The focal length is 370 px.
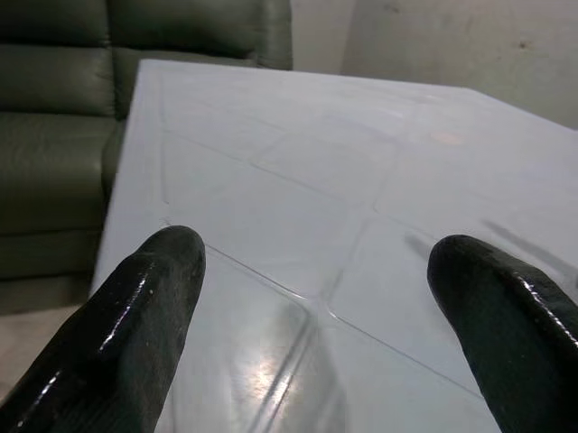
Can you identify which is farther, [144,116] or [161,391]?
[144,116]

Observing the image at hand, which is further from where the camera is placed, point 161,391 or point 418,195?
point 418,195

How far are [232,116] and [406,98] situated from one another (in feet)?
1.305

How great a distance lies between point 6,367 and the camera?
2.801ft

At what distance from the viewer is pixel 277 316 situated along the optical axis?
17.1 cm

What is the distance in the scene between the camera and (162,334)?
72mm

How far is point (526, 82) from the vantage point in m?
1.012

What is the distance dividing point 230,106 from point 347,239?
31.5cm

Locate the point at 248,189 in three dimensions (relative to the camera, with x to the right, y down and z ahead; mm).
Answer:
(-34, -19, 281)

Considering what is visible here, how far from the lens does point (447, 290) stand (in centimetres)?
9.5

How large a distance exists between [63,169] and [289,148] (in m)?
0.757

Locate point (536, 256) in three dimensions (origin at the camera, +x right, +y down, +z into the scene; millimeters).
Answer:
(168, 29, 254)

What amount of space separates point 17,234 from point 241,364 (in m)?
1.042

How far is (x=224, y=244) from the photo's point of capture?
21.4 centimetres

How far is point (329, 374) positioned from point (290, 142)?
281mm

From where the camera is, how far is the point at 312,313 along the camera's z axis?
17.6 cm

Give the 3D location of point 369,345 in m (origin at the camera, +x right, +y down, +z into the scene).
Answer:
(0.034, 0.059, 0.163)

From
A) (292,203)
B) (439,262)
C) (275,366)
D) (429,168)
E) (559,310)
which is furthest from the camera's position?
(429,168)

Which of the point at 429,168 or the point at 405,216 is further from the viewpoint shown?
the point at 429,168

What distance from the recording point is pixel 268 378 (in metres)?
0.143

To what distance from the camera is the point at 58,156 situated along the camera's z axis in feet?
2.975

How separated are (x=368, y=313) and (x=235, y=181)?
0.512 feet

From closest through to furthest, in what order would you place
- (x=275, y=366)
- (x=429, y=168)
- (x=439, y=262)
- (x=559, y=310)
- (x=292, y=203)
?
(x=559, y=310) < (x=439, y=262) < (x=275, y=366) < (x=292, y=203) < (x=429, y=168)
